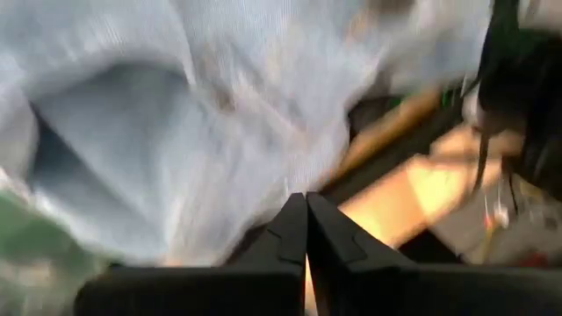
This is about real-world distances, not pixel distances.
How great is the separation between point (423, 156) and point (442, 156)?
0.039 meters

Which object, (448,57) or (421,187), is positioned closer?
(448,57)

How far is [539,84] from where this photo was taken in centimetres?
14.9

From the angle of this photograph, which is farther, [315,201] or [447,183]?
[447,183]

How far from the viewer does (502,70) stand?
16.7 cm

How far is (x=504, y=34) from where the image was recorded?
16.2cm

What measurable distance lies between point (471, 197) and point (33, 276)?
14.59 inches

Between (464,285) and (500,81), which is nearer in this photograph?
(464,285)

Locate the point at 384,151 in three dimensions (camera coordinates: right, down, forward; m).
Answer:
(0.084, -0.006, 0.230)

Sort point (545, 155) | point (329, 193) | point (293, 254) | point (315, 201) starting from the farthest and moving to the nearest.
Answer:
point (329, 193), point (545, 155), point (315, 201), point (293, 254)

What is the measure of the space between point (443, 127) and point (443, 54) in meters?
0.064

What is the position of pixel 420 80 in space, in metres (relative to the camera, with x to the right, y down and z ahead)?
(0.095, -0.053, 0.193)

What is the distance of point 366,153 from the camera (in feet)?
0.755

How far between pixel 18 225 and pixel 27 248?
16 mm

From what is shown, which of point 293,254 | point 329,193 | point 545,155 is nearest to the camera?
point 293,254

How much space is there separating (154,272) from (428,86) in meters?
0.211

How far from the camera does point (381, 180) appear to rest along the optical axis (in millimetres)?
233

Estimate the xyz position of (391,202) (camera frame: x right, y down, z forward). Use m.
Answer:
(0.105, 0.041, 0.269)

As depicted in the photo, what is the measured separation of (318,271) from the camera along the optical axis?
8.7 centimetres

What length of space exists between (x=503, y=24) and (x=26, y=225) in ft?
1.017

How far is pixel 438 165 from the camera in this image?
0.855 feet

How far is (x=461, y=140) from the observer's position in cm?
25.1

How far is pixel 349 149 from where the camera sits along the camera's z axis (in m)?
0.223
